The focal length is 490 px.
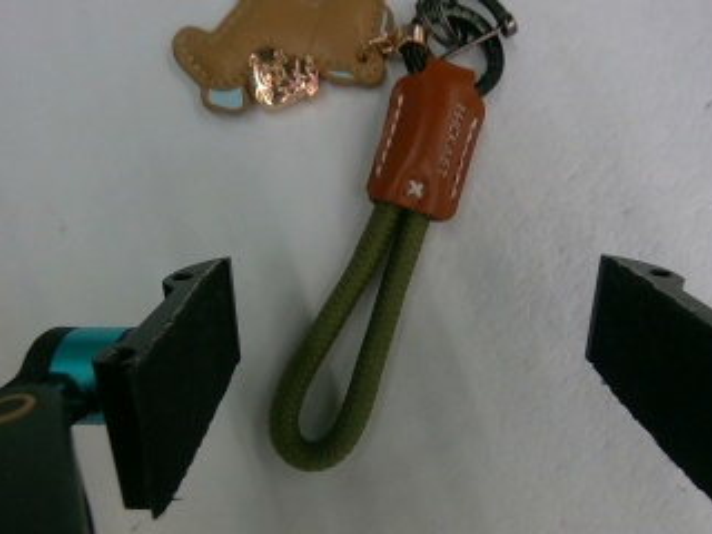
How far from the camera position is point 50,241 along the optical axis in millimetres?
126

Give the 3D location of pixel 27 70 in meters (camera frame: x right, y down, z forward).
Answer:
(-0.088, -0.053, 0.129)

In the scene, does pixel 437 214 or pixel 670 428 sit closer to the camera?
pixel 670 428

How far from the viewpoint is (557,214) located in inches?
5.14

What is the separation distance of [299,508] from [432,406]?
1.69 inches

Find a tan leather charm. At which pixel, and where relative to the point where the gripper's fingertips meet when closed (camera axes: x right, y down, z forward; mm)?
[274,45], offset (-32, -66, 18)

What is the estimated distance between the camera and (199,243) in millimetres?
127

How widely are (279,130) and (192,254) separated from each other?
1.59 inches

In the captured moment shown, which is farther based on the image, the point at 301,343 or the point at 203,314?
the point at 301,343

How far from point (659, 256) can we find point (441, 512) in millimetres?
90

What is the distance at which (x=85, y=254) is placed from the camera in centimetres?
12.6

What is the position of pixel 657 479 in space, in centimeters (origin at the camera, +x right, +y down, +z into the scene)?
(8.0, 5.6, 12.6)

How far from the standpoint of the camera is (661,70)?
0.13 metres

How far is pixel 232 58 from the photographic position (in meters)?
0.13

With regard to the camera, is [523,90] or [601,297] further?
[523,90]

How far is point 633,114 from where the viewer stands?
133 mm

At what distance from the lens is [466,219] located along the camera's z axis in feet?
0.43

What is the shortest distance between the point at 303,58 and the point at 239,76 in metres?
0.02
